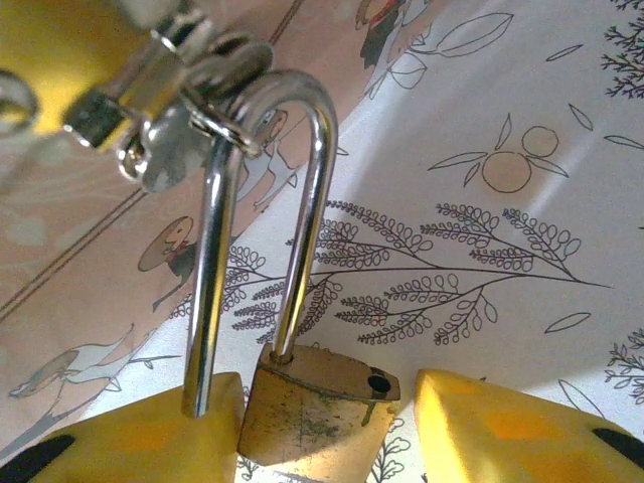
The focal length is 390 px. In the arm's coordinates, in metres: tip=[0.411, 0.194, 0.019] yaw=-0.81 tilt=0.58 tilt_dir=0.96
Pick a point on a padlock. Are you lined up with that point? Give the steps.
Padlock: at (315, 404)
Going straight down, the gripper lands at: (329, 390)
Gap right in the image ≈ -0.001 m
Gap up in the image ≈ 0.001 m
Image right, in the arm's axes = (cos(yaw), sin(yaw)) = (cos(-0.81), sin(-0.81)) = (0.689, -0.724)
Image up, in the arm's axes = (-sin(yaw), cos(yaw)) = (0.724, 0.689)
Move = gap right * image right + gap up * image up = -0.001 * (0.689, -0.724) + 0.001 * (0.724, 0.689) = (0.000, 0.001) m
New position = tip + move = (0.411, 0.194) + (0.000, 0.001) = (0.411, 0.195) m
Distance to move = sqrt(0.000^2 + 0.001^2) = 0.001 m
Lined up (within 0.02 m)? 0.001 < 0.02, so yes
